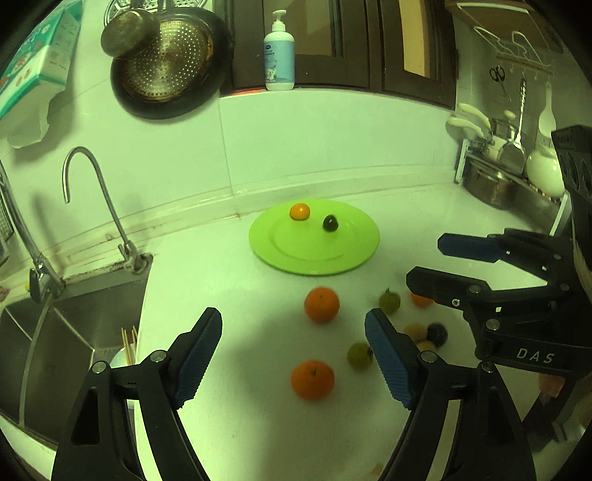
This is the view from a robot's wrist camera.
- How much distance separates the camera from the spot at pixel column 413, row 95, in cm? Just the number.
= 47.7
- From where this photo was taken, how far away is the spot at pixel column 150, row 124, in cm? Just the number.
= 30.6
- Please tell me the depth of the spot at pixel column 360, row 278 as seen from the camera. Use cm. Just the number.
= 30.9
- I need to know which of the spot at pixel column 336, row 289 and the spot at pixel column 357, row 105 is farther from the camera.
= spot at pixel column 357, row 105
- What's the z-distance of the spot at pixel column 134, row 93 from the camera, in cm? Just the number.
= 23.3
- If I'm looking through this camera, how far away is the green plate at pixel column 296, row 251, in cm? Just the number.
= 35.5
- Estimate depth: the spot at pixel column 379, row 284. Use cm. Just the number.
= 29.8
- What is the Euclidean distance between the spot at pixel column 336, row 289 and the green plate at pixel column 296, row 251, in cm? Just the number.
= 9.4
